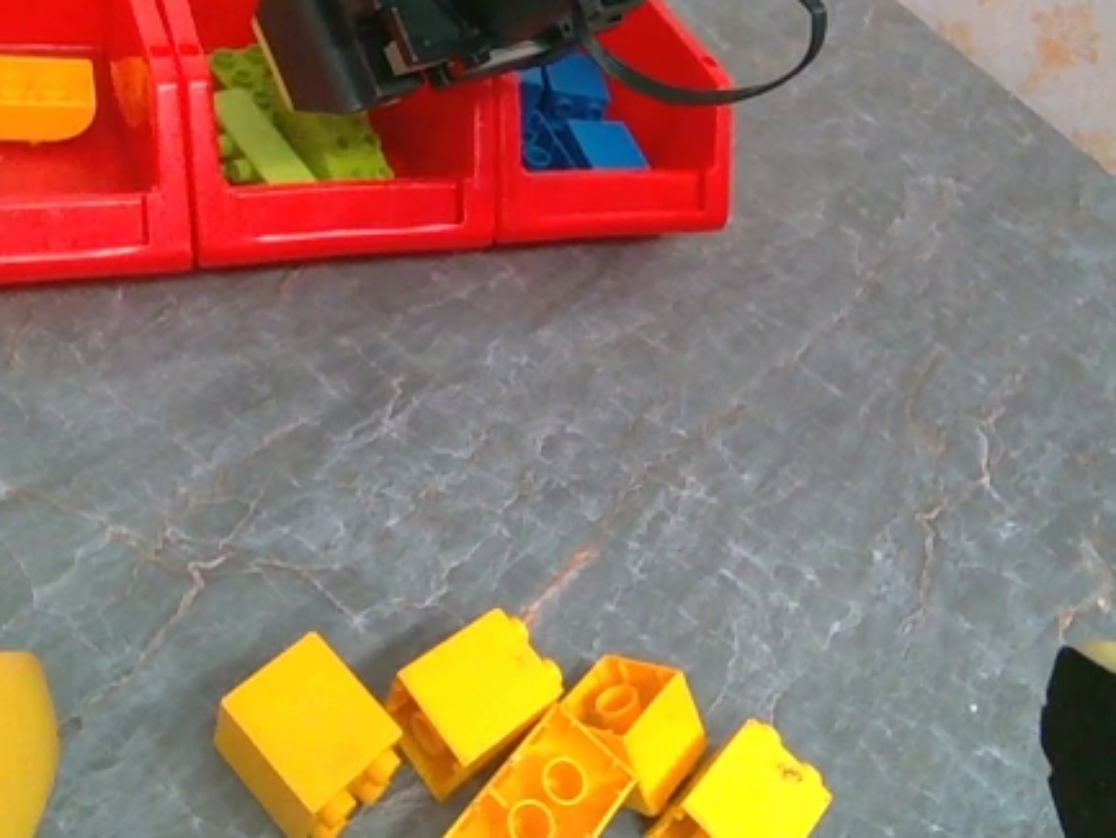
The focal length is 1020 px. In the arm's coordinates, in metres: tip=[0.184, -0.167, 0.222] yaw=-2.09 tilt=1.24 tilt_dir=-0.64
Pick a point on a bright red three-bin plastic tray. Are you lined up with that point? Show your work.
Bright red three-bin plastic tray: pixel (1, 256)
Where the gripper would land if lowered straight down: below the image
Error right in the image: about -0.133 m
Error up in the image: about 0.214 m
Image right, in the arm's axes = (cos(yaw), sin(yaw)) = (cos(-2.09), sin(-2.09)) = (-0.496, -0.868)
Image up, in the arm's axes = (-sin(yaw), cos(yaw)) = (0.868, -0.496)
Move = error right * image right + error up * image up = -0.133 * (-0.496, -0.868) + 0.214 * (0.868, -0.496) = (0.252, 0.009) m
Target = tip + move = (0.184, -0.167) + (0.252, 0.009) = (0.436, -0.158) m
Length of the move = sqrt(0.252^2 + 0.009^2) = 0.252 m
Lined up (within 0.02 m)? 0.252 >= 0.02, so no
